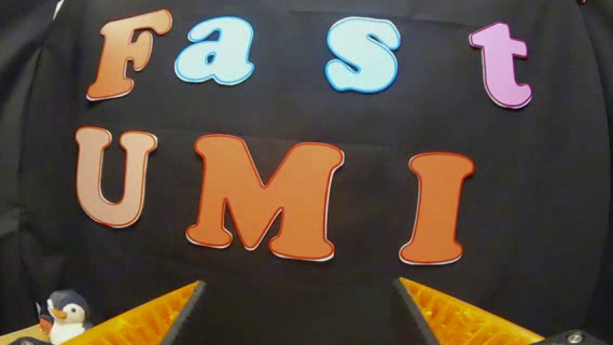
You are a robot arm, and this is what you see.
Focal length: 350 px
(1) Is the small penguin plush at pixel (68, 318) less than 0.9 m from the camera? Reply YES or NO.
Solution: YES
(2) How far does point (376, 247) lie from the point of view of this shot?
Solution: around 0.815 m
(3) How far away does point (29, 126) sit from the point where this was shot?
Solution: around 0.962 m
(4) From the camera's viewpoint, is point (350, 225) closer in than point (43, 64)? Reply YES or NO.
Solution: YES
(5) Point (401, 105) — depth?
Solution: around 0.854 m
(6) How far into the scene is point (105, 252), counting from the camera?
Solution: around 0.886 m
